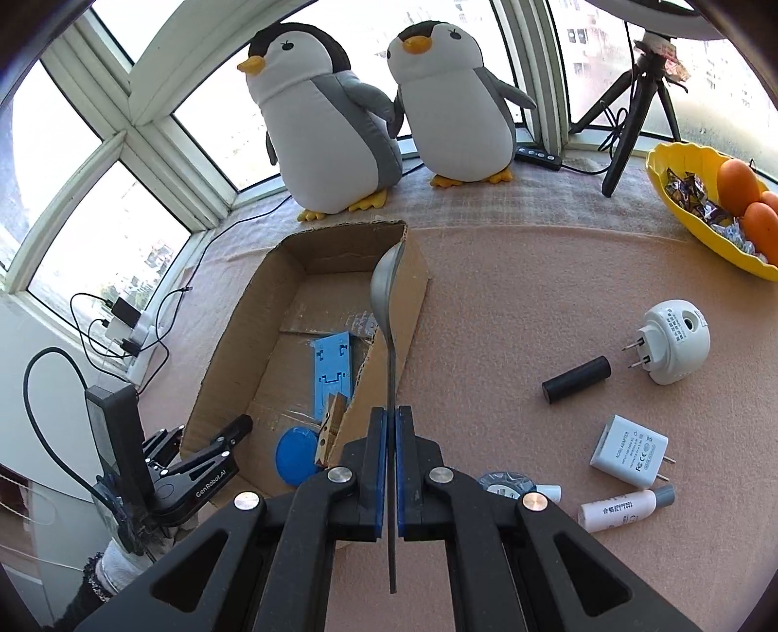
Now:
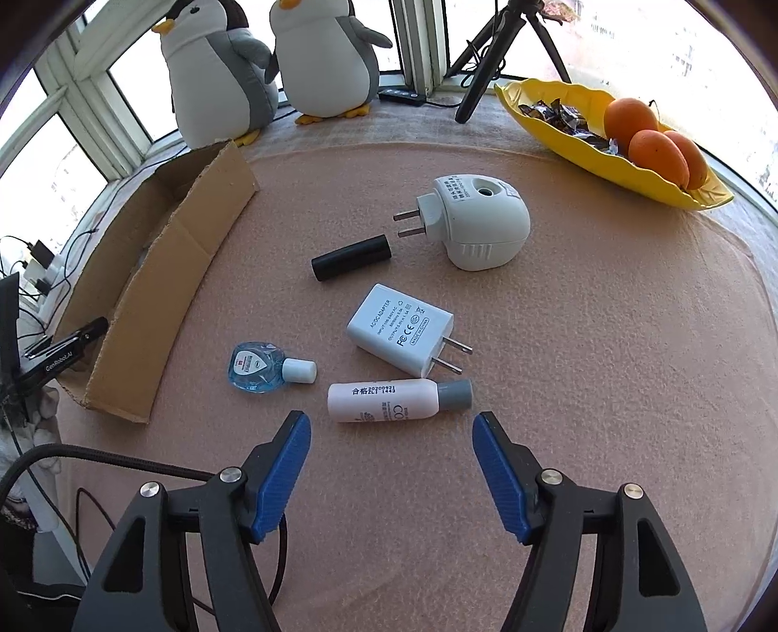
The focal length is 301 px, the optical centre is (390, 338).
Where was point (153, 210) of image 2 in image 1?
[285, 286]
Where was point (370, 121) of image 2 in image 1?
[519, 190]
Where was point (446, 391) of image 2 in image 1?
[660, 497]
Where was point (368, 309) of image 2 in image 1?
[613, 442]
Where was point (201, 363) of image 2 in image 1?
hidden
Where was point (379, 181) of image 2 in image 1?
[568, 279]
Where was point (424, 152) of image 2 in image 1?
[595, 240]
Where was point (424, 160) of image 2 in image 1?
[599, 251]
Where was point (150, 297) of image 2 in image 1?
[360, 429]
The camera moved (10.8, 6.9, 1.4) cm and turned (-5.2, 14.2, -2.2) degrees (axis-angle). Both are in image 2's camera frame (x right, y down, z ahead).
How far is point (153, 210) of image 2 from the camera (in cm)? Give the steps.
In image 1: (285, 286)
Lens distortion: too large to triangulate
Depth by eye ≈ 26.6 cm
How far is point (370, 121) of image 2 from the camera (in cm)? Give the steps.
In image 1: (519, 190)
Lens distortion: too large to triangulate
Depth by eye ≈ 29.7 cm
